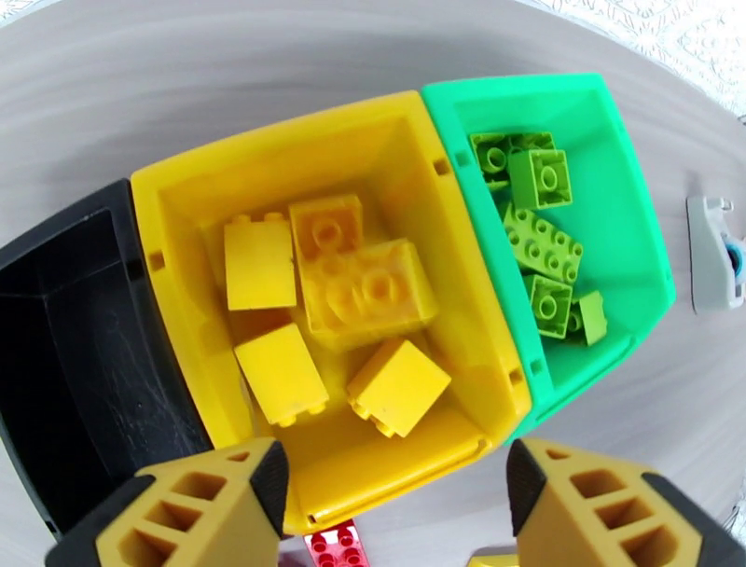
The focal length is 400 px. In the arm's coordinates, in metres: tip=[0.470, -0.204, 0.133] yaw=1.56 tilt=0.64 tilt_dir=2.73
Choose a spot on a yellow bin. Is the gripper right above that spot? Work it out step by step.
Yellow bin: pixel (187, 308)
Where the gripper would land: (328, 389)
Gap right in the picture ≈ -0.059 m
Gap up in the picture ≈ 0.040 m
Picture right, in the arm's axes = (cos(yaw), sin(yaw)) = (cos(1.56), sin(1.56)) = (0.011, 1.000)
Picture up, in the arm's axes = (-sin(yaw), cos(yaw)) = (-1.000, 0.011)
Move = gap right × picture right + gap up × picture up = -0.059 × (0.011, 1.000) + 0.040 × (-1.000, 0.011) = (-0.041, -0.059) m
Target = tip + move = (0.470, -0.204) + (-0.041, -0.059) = (0.429, -0.263) m
Distance to move = √((-0.041)² + (-0.059)²) = 0.072 m
Lined up (within 0.02 m)? 0.072 ≥ 0.02, so no
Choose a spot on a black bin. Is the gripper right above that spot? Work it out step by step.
Black bin: pixel (64, 355)
Where the gripper would land: (328, 389)
Gap right in the picture ≈ -0.163 m
Gap up in the picture ≈ 0.008 m
Picture right, in the arm's axes = (cos(yaw), sin(yaw)) = (cos(1.56), sin(1.56)) = (0.011, 1.000)
Picture up, in the arm's axes = (-sin(yaw), cos(yaw)) = (-1.000, 0.011)
Move = gap right × picture right + gap up × picture up = -0.163 × (0.011, 1.000) + 0.008 × (-1.000, 0.011) = (-0.010, -0.163) m
Target = tip + move = (0.470, -0.204) + (-0.010, -0.163) = (0.460, -0.367) m
Distance to move = √((-0.010)² + (-0.163)²) = 0.163 m
Lined up (within 0.02 m)? 0.163 ≥ 0.02, so no
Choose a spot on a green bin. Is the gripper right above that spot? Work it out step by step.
Green bin: pixel (614, 187)
Where the gripper would land: (328, 389)
Gap right in the picture ≈ 0.150 m
Gap up in the picture ≈ 0.109 m
Picture right, in the arm's axes = (cos(yaw), sin(yaw)) = (cos(1.56), sin(1.56)) = (0.011, 1.000)
Picture up, in the arm's axes = (-sin(yaw), cos(yaw)) = (-1.000, 0.011)
Move = gap right × picture right + gap up × picture up = 0.150 × (0.011, 1.000) + 0.109 × (-1.000, 0.011) = (-0.107, 0.151) m
Target = tip + move = (0.470, -0.204) + (-0.107, 0.151) = (0.363, -0.053) m
Distance to move = √((-0.107)² + 0.151²) = 0.185 m
Lined up (within 0.02 m)? 0.185 ≥ 0.02, so no
